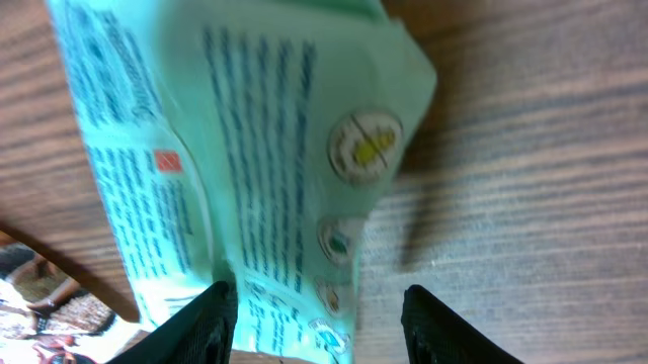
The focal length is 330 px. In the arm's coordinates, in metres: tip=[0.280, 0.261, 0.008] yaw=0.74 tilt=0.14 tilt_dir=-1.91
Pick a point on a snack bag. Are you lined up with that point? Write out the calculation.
Snack bag: at (253, 100)
Spot straight below the gripper: (321, 298)
Offset right in the picture ≈ -0.016 m
Offset up in the picture ≈ 0.057 m
Picture right, in the arm's axes = (cos(yaw), sin(yaw)) = (cos(0.74), sin(0.74)) = (0.738, 0.674)
Picture up, in the arm's axes = (-sin(yaw), cos(yaw)) = (-0.674, 0.738)
Move = offset right × picture right + offset up × picture up = -0.016 × (0.738, 0.674) + 0.057 × (-0.674, 0.738) = (-0.050, 0.031) m
Goal = tip + move = (0.280, 0.261) + (-0.050, 0.031) = (0.230, 0.292) m
Distance to move = √((-0.050)² + 0.031²) = 0.059 m
Lined up (within 0.02 m)? 0.059 ≥ 0.02, so no
